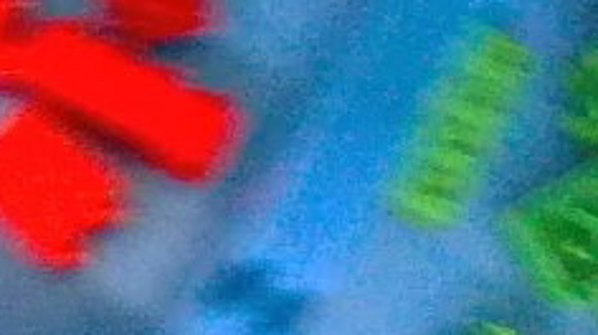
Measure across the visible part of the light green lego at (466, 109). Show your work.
Physical size ≈ 6.6 cm
Endpoints: (414, 223), (502, 34)
Apparent size = √((502 − 414)² + (223 − 34)²) = 208 px
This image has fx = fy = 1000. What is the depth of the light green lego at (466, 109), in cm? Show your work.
Depth = focal length × physical size ÷ apparent size = 1000 × 6.6 ÷ 208 = 31.7 cm
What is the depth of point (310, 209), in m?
0.203
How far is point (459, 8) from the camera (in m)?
0.217
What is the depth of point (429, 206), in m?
0.299
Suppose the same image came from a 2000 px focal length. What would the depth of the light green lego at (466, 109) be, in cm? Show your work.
Depth = focal length × physical size ÷ apparent size = 2000 × 6.6 ÷ 208 = 63.5 cm
